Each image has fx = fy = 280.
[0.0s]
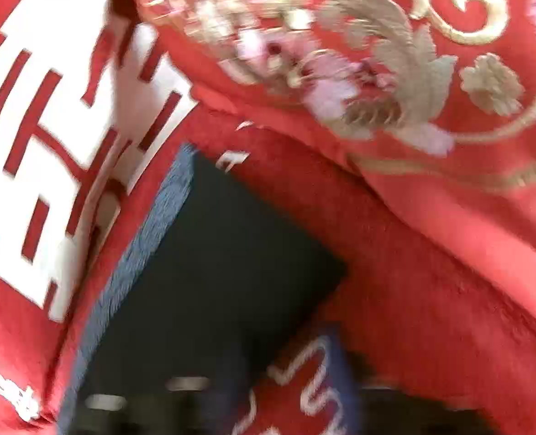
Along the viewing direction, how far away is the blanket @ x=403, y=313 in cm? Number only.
10.2
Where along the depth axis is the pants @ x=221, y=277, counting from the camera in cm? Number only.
15.3
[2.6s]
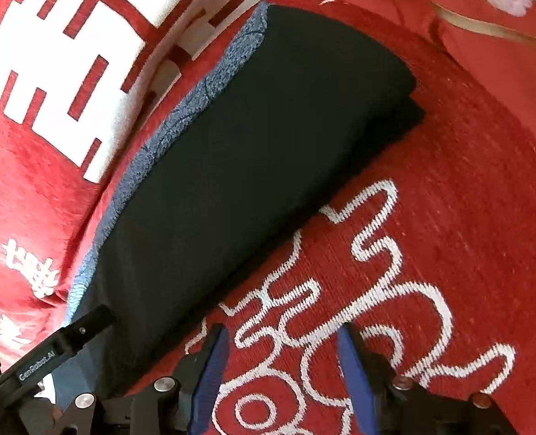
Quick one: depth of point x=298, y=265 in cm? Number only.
13.6
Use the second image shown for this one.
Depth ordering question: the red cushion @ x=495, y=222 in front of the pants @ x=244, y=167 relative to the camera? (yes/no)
Yes
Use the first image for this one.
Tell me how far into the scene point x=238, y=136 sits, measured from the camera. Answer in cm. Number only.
19.4
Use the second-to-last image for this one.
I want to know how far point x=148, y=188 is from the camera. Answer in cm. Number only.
24.9
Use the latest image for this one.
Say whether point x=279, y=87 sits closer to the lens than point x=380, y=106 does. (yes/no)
No
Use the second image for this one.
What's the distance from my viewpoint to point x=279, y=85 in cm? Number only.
14.7
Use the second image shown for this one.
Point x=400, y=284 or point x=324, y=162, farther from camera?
point x=324, y=162
